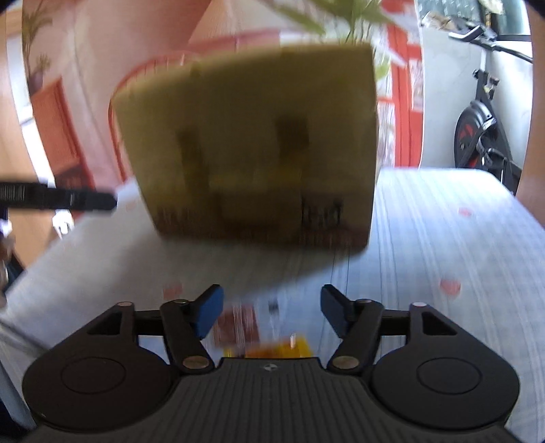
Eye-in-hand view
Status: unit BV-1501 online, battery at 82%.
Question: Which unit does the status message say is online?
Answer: BV-1501

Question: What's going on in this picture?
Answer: Two black gripper fingers reach over a pale surface toward a small yellow-orange item and a reddish-brown square, with a large brown box standing behind them.

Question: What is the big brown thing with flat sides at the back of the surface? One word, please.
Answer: Box

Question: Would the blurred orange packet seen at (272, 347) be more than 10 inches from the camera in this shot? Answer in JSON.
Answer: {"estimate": false}

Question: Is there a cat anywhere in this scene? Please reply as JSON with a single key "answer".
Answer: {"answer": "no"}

